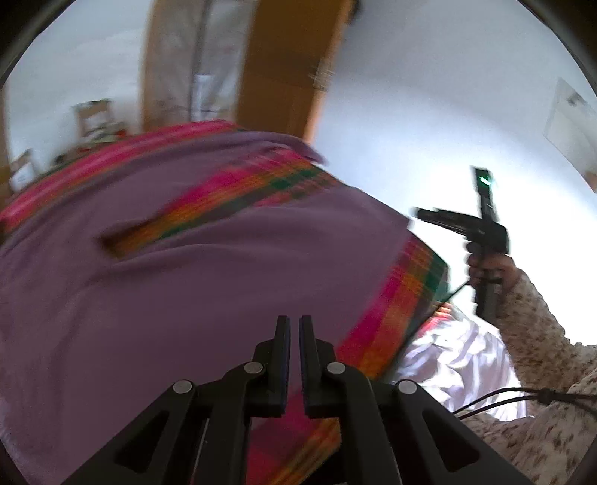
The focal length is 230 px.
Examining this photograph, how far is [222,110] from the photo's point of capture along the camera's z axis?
5.754ft

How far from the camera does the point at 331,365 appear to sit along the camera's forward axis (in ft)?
0.252

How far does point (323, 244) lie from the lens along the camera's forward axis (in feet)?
0.937

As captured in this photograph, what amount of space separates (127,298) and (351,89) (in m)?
1.481

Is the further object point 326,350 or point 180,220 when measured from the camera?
point 180,220

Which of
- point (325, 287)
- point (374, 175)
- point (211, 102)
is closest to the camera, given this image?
point (325, 287)

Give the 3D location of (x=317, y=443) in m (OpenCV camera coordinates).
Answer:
(0.016, 0.157, 0.128)

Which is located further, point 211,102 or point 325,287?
point 211,102

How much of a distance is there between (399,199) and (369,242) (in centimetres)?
111.1

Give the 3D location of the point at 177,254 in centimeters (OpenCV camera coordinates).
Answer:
(-12.7, 1.0, 21.6)

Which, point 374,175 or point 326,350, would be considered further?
point 374,175

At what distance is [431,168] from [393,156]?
23.6 centimetres

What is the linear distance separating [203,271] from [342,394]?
190 millimetres

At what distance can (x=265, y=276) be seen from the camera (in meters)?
0.231

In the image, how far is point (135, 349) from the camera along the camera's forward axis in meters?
0.144

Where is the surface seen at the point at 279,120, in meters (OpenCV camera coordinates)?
(-0.119, -0.789, 1.325)

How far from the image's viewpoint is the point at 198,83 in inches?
55.40

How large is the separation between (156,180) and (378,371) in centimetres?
41.3

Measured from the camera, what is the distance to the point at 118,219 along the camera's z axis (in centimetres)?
25.3

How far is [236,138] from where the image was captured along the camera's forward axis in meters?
0.460

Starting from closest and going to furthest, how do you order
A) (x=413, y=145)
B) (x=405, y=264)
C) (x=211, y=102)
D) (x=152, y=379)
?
(x=152, y=379), (x=405, y=264), (x=413, y=145), (x=211, y=102)

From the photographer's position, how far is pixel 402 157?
1.149 metres

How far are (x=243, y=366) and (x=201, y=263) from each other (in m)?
0.167
